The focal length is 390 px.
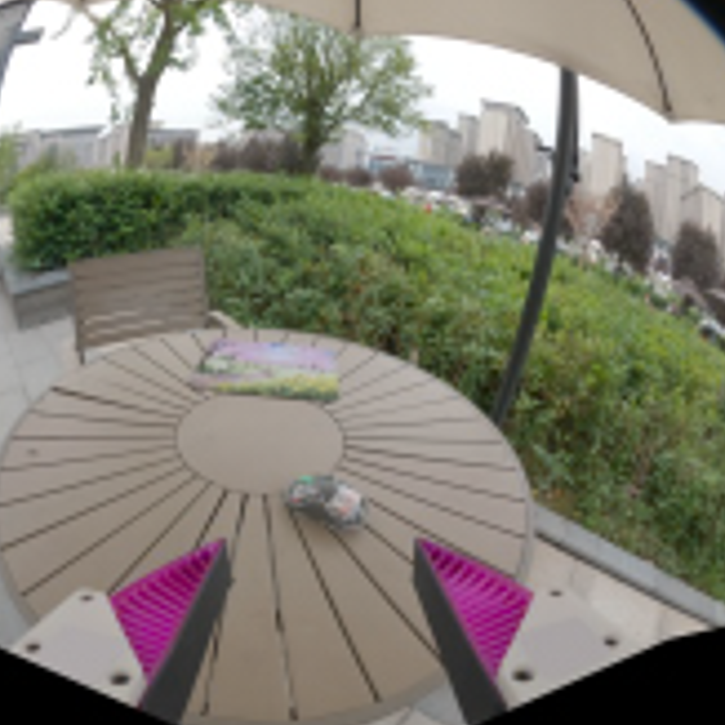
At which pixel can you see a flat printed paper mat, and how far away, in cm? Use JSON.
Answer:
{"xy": [264, 358], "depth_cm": 78.2}

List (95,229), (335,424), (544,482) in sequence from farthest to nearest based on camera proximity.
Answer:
(95,229) → (544,482) → (335,424)

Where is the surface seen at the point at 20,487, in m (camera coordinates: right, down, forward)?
(-0.438, 0.150, 0.332)

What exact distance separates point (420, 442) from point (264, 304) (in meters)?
2.301

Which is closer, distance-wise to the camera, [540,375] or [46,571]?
[46,571]

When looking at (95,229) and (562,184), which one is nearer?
(562,184)

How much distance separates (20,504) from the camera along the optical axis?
0.309 m

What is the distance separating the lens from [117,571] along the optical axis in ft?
0.962

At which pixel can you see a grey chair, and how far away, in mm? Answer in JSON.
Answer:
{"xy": [140, 295], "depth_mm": 1156}

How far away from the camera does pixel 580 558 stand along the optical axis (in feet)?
4.591

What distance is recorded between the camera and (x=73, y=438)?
0.446m

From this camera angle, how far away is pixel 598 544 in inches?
56.37

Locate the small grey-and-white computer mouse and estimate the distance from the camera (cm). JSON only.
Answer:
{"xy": [331, 495], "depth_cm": 43.7}

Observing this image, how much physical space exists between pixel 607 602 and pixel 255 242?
3.150m

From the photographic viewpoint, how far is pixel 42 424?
449 mm

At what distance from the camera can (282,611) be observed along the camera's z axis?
313 millimetres

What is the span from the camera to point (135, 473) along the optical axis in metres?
0.426

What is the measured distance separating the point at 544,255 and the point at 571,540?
127.7 cm

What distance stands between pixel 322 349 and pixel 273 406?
271mm

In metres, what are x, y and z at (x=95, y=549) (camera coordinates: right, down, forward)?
(-0.281, 0.194, 0.305)
